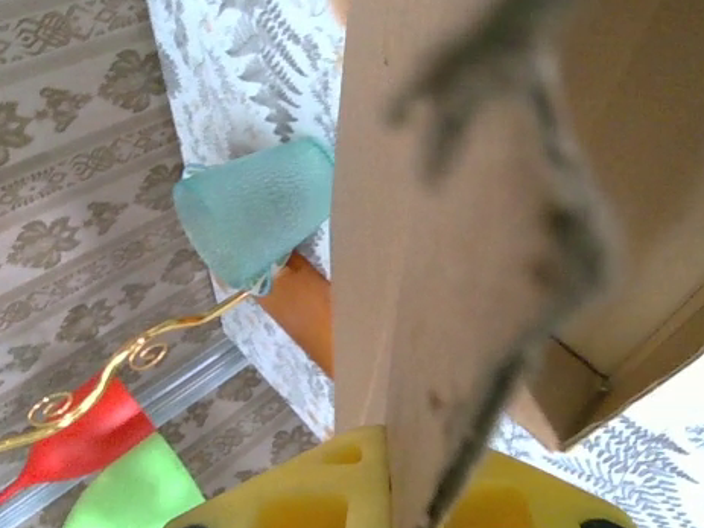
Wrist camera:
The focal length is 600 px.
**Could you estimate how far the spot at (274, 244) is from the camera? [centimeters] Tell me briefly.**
The camera is 37.8 cm from the spot at (274, 244).

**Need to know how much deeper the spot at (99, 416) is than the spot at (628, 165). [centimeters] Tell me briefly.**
Depth difference is 35.3 cm.

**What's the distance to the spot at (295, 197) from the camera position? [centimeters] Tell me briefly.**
Depth: 38.4 cm.

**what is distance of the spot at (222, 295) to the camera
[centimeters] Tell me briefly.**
Around 82.7 cm.

